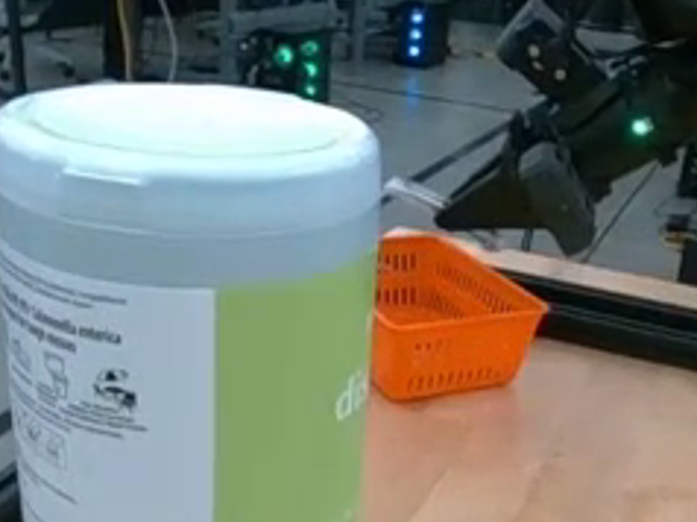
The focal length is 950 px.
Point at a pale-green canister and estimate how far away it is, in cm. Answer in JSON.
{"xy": [188, 409], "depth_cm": 24.7}
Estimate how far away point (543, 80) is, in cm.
52.2
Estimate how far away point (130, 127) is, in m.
0.24
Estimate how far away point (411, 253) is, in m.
0.69
